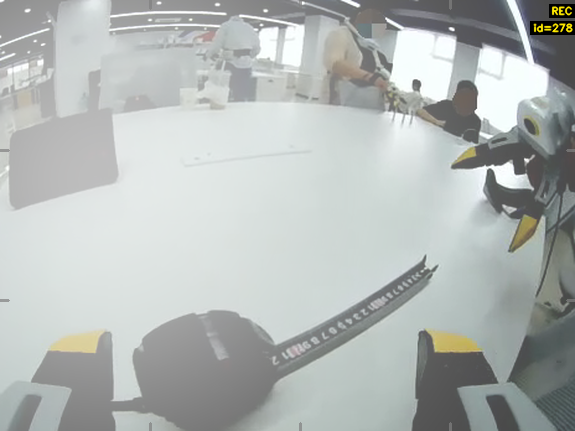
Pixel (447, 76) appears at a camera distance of 4.088 metres.
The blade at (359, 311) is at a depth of 0.234 metres.
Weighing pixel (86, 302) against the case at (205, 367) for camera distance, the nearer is the case at (205, 367).
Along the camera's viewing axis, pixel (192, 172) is 0.452 metres out.
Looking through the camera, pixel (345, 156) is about 0.633 metres away.
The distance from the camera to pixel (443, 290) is 0.284 metres.
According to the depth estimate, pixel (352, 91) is 1.406 metres from the camera.
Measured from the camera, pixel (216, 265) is 0.275 metres away.
